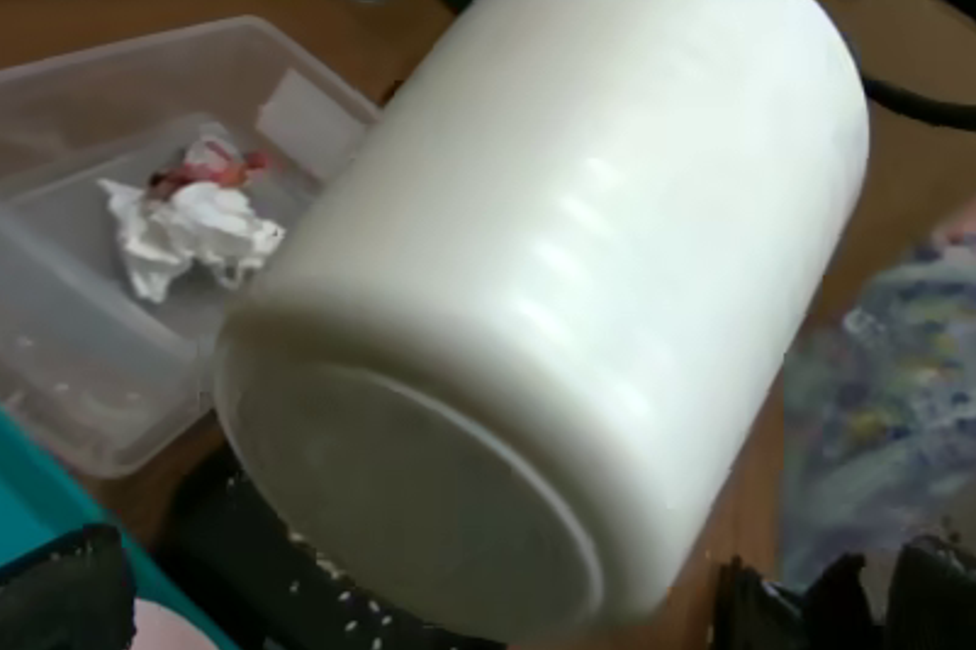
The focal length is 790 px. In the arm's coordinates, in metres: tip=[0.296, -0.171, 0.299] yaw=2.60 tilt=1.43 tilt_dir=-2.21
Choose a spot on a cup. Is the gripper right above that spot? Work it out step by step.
Cup: pixel (561, 261)
Spot straight below the gripper: (506, 567)
Offset right in the image: about -0.015 m (as if seen from straight overhead; perspective puts the point's pixel right of the landing spot)
Offset up in the image: about 0.012 m
Image right, in the arm's axes = (cos(yaw), sin(yaw)) = (cos(2.60), sin(2.60)) = (-0.857, 0.516)
Image up, in the arm's axes = (-sin(yaw), cos(yaw)) = (-0.516, -0.857)
Move = offset right * image right + offset up * image up = -0.015 * (-0.857, 0.516) + 0.012 * (-0.516, -0.857) = (0.007, -0.018) m
Target = tip + move = (0.296, -0.171) + (0.007, -0.018) = (0.303, -0.189) m
Distance to move = sqrt(0.007^2 + (-0.018)^2) = 0.019 m
Lined up (within 0.02 m)? 0.019 < 0.02, so yes
